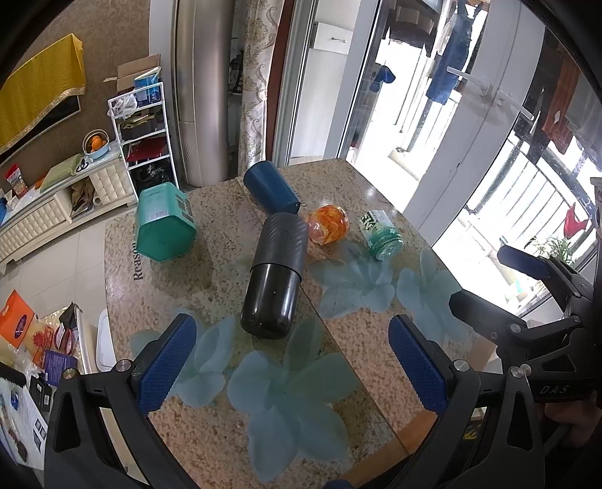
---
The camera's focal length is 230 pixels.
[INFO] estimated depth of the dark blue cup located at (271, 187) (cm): 42
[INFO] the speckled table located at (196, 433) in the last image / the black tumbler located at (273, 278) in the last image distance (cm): 24
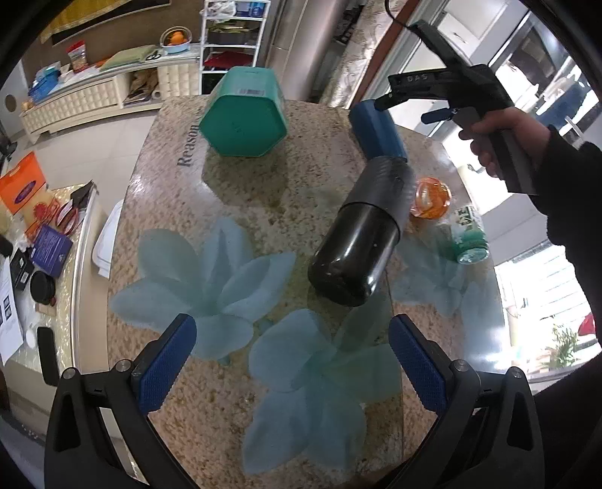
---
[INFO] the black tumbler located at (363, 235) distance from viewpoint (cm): 21
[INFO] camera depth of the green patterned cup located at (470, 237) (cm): 29
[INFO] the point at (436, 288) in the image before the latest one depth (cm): 41
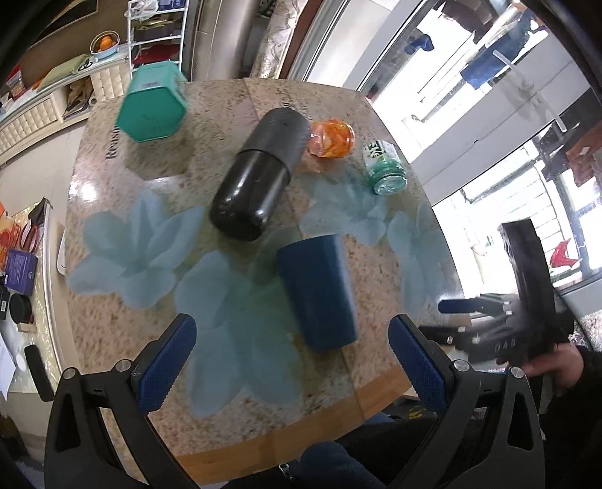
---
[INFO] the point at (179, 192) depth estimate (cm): 27
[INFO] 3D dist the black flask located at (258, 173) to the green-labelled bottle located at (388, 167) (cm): 22
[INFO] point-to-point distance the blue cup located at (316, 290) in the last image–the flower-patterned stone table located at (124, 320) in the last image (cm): 22
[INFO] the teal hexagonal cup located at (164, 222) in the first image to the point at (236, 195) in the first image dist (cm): 21
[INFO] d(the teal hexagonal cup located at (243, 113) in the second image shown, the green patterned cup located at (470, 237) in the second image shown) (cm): 36
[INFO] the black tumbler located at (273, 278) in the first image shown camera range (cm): 30
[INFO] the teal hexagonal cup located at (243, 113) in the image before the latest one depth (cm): 22
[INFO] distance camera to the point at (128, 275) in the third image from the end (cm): 33
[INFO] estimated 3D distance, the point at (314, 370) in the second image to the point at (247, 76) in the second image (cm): 34
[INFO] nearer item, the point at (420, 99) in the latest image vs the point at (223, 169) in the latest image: point at (223, 169) in the latest image
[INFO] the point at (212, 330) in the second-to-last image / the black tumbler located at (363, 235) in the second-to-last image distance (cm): 17
